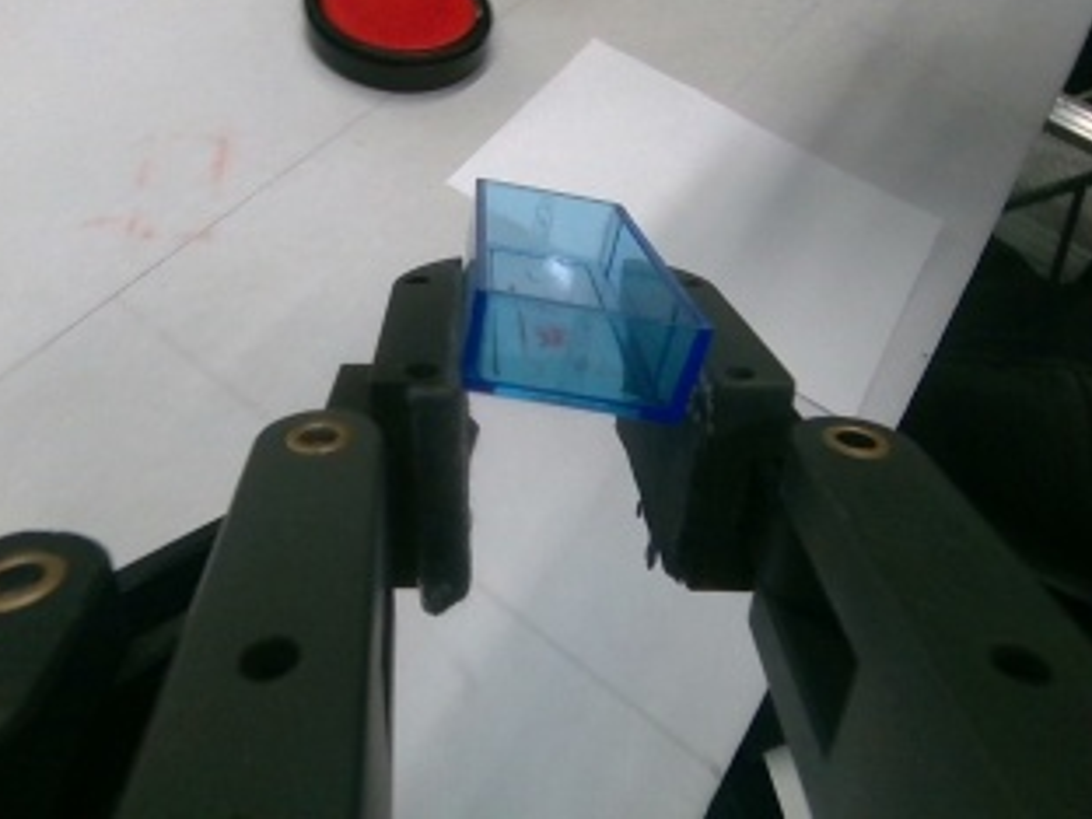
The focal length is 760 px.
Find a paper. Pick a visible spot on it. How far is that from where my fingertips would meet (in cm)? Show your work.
Where the fingertips would meet: at (527, 366), depth ~ 10.8 cm
Paper: at (810, 246), depth ~ 26.1 cm
Forward = object depth - fingertip depth = 26.1 - 10.8 = 15.3 cm
Right of the fingertips ~ 10.4 cm
Down from the fingertips ~ -4.8 cm
Total distance = sqrt(forward**2 + right**2 + down**2) = sqrt(15.3**2 + 10.4**2 + (-4.8)**2) = 19.1 cm
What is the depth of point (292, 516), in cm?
6.6
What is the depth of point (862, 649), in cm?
6.1
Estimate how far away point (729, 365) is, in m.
0.087
